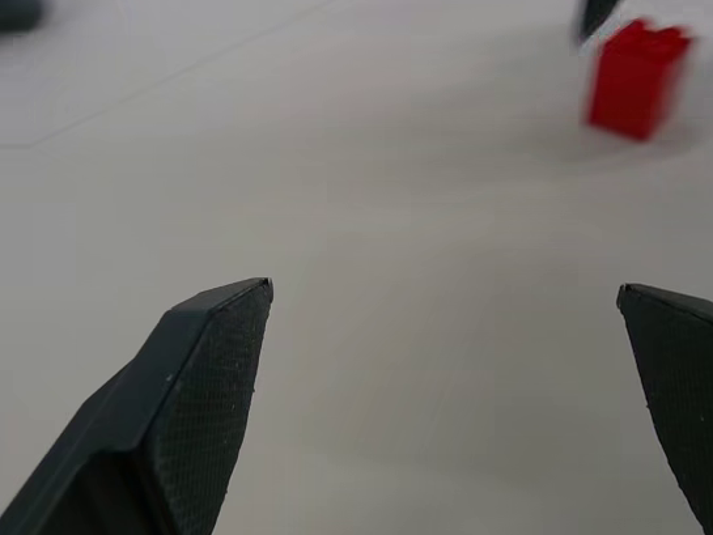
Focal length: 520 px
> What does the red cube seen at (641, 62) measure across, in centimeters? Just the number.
3.6
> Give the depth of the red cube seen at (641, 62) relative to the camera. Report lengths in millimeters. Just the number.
225
